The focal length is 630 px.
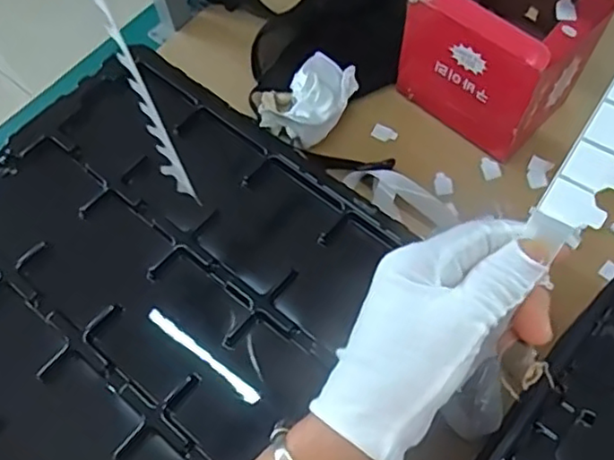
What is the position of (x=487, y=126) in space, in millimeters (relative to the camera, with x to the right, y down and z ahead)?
(177, -102, 622)

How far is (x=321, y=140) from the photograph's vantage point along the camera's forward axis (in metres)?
0.687

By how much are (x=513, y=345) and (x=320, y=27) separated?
1.821 ft

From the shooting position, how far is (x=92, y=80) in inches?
21.67

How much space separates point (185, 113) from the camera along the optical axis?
533mm

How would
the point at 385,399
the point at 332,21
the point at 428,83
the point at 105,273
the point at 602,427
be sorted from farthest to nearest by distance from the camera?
the point at 332,21
the point at 428,83
the point at 105,273
the point at 602,427
the point at 385,399

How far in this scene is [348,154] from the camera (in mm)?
693

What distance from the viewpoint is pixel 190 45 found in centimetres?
78.3

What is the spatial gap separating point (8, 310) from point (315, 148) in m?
0.350

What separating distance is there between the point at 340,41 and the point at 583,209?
545 millimetres

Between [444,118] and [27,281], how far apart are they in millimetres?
429

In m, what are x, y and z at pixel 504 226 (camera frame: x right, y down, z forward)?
(0.093, -0.001, 0.299)

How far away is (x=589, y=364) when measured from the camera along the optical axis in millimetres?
444

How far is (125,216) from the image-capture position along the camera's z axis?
0.513 m

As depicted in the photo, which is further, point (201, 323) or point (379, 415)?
point (201, 323)

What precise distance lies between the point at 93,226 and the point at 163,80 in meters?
0.136

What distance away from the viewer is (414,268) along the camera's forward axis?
29.3 cm

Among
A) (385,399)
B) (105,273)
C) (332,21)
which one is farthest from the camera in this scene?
(332,21)

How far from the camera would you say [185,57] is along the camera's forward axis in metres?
0.784

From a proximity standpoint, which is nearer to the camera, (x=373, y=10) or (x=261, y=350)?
(x=261, y=350)

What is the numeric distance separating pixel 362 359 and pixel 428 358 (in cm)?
3.2

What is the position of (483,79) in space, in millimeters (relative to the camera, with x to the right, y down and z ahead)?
(165, -141, 593)

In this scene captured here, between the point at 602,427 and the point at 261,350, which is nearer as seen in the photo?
the point at 602,427
